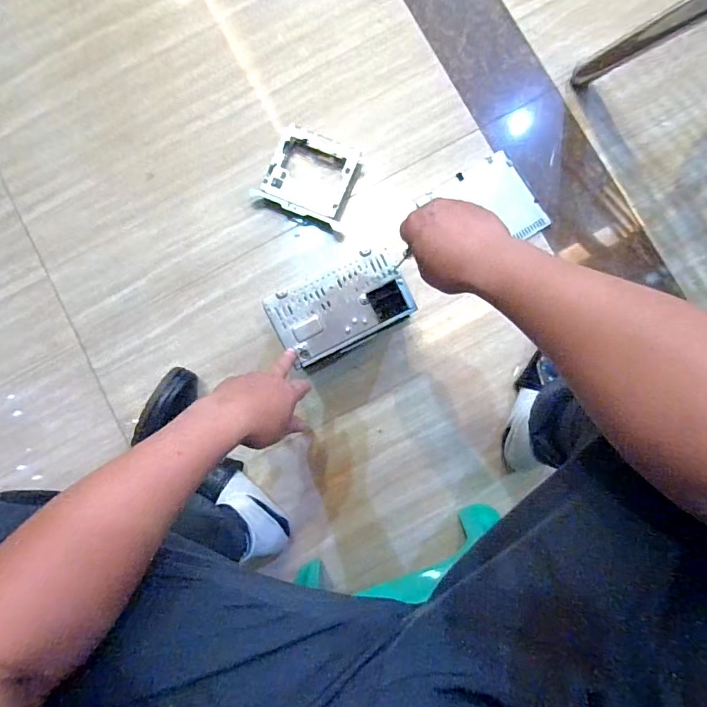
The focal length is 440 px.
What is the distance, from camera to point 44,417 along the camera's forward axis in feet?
2.50

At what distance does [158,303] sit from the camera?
2.551 ft

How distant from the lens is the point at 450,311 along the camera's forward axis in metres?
0.73

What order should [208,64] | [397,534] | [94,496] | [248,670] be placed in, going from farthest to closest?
[208,64] > [397,534] > [248,670] > [94,496]

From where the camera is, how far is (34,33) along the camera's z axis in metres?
0.88

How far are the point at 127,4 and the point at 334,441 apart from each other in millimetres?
945

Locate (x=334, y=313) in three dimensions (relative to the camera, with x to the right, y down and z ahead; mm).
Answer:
(-25, -52, 571)

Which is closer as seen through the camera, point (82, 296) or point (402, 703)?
point (402, 703)

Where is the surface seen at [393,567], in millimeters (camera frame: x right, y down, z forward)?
(65, 352, 721)

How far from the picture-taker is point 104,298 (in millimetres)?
778

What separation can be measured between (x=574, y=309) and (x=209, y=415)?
29.9 centimetres

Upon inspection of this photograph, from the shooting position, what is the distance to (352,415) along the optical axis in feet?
2.44

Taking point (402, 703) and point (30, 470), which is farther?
point (30, 470)

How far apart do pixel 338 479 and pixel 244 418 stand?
0.38 metres

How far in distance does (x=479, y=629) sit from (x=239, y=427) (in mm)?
258

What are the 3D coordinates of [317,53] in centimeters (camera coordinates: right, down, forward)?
(-6.7, -56.3, 82.1)

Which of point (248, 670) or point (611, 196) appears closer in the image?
point (248, 670)

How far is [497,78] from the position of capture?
788 millimetres

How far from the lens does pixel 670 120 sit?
755mm

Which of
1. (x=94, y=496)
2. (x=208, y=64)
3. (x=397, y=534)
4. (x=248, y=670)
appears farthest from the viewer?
(x=208, y=64)

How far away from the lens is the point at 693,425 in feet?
0.74

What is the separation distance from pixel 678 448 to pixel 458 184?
2.112ft

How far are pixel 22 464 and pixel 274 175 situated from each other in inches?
25.65
